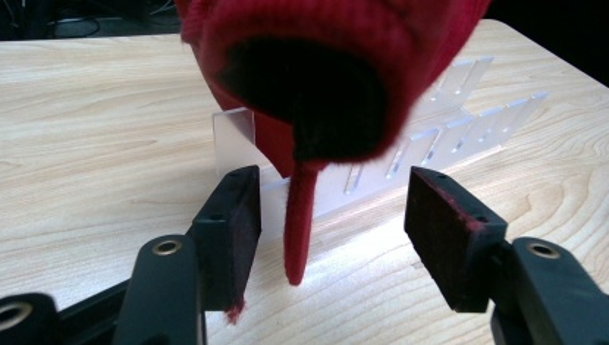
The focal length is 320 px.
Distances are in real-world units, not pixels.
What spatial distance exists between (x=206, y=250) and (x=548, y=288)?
0.069 m

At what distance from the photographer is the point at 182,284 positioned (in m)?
0.058

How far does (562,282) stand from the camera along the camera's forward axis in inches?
2.29

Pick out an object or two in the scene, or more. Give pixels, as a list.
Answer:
- slotted rack (460, 110)
- cloth (330, 63)
- thin red strip (301, 223)

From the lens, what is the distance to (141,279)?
0.194 ft

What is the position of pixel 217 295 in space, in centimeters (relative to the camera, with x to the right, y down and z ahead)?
(-2.1, 3.0, 7.7)

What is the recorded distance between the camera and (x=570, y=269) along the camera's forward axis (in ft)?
0.202

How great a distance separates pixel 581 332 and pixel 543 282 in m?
0.011

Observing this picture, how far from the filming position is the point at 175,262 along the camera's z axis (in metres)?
0.064

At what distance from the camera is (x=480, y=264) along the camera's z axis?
0.075m

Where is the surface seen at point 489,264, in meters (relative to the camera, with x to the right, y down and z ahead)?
(0.043, 0.022, 0.074)

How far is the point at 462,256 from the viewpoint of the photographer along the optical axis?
0.075m

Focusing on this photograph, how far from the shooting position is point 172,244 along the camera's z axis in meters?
0.070
